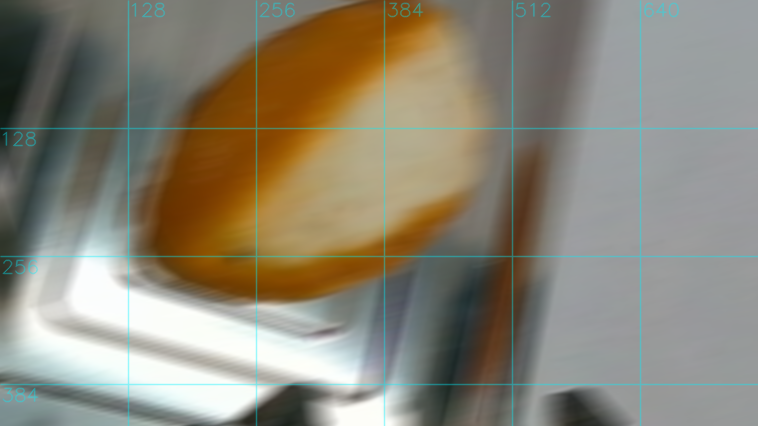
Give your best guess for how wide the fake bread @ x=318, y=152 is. approx. 9.5 cm
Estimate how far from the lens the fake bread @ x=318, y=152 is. approx. 31.3 cm
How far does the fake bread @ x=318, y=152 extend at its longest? approx. 13.4 cm
